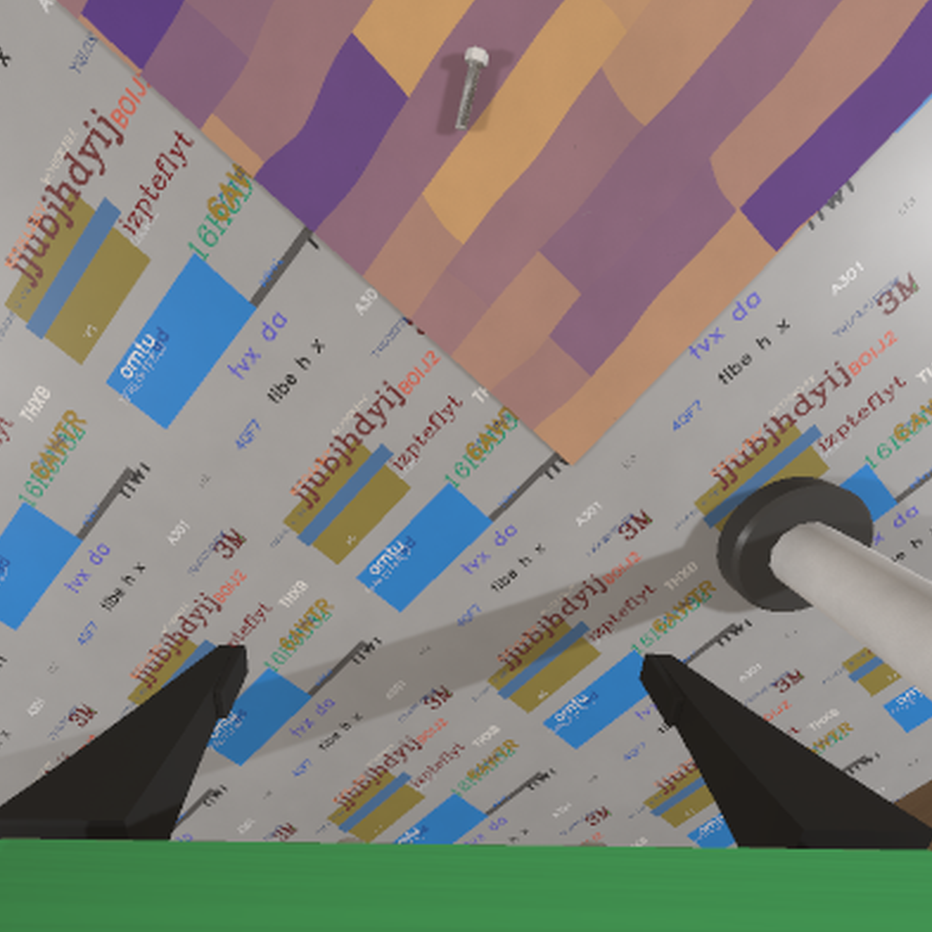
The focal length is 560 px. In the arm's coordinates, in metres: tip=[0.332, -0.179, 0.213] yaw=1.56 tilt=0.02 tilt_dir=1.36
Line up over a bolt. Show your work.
Bolt: at (470, 84)
Where the gripper would land: (419, 445)
Error right in the image ~ 0.018 m
Error up in the image ~ 0.177 m
Image right, in the arm's axes = (cos(yaw), sin(yaw)) = (cos(1.56), sin(1.56)) = (0.011, 1.000)
Image up, in the arm's axes = (-sin(yaw), cos(yaw)) = (-1.000, 0.011)
Move = error right * image right + error up * image up = 0.018 * (0.011, 1.000) + 0.177 * (-1.000, 0.011) = (-0.177, 0.020) m
New position = tip + move = (0.332, -0.179) + (-0.177, 0.020) = (0.155, -0.159) m
Length of the move = sqrt((-0.177)**2 + 0.020**2) = 0.178 m
Lined up before the move (within 0.02 m)? 0.178 >= 0.02, so no
